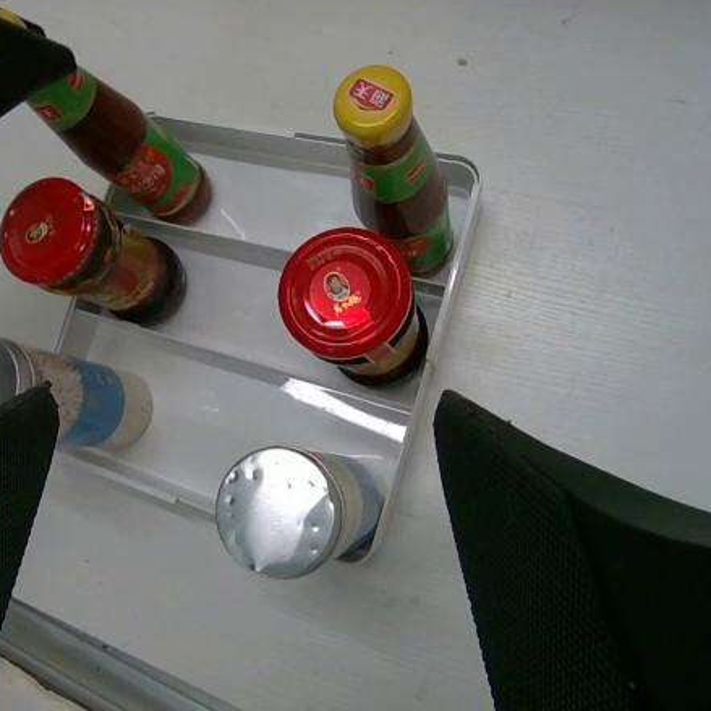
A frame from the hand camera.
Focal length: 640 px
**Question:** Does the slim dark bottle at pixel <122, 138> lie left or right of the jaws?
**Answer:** From what I can see, left.

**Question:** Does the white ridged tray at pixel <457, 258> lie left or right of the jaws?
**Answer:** From what I can see, right.

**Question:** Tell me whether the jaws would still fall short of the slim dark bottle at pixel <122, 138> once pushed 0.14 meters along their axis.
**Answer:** Yes.

